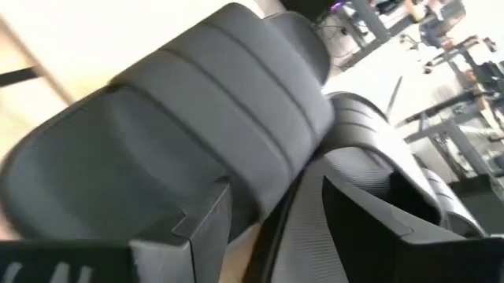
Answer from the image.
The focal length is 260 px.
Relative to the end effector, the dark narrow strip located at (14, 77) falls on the left.
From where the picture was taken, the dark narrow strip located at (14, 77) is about 9.3 inches away.
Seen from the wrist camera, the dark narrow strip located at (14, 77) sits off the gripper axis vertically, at 1.1 inches up.
